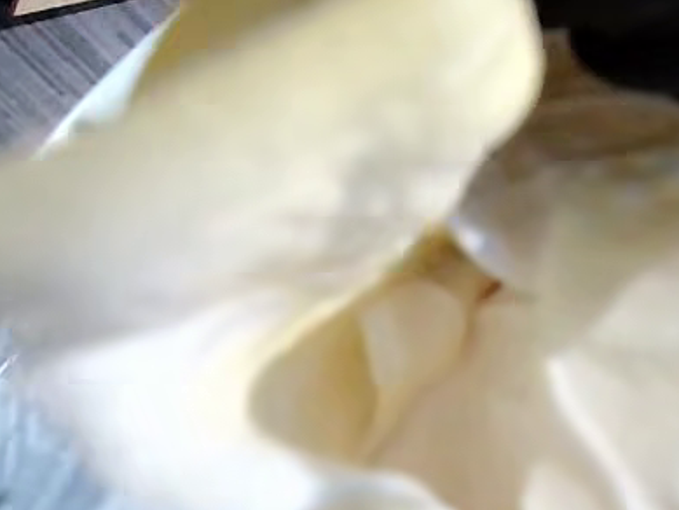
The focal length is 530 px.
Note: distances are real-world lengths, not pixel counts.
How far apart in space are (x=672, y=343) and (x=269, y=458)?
0.182 ft

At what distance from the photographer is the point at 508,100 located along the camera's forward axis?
55mm

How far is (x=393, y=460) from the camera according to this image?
0.277 feet

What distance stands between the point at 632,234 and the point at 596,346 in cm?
1.9

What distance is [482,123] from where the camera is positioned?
5.4 centimetres

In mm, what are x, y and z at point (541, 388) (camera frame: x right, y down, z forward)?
(29, 19, 71)

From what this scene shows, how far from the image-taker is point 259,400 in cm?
7.3

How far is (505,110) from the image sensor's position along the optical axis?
5.5 centimetres

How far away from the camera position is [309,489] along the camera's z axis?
6.5 cm

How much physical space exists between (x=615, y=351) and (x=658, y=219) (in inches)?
0.85

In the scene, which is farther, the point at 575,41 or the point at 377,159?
the point at 575,41

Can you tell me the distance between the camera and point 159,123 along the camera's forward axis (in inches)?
1.80

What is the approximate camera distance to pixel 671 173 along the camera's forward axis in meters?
0.072

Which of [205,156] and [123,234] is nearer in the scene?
[205,156]

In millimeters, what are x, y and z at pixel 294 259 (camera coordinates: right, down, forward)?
(-4, 0, 55)

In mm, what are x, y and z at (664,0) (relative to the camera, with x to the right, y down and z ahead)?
(39, -31, 59)

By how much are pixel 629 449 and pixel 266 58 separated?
62 mm

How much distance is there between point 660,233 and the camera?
2.82 inches

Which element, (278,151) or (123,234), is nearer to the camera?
(278,151)
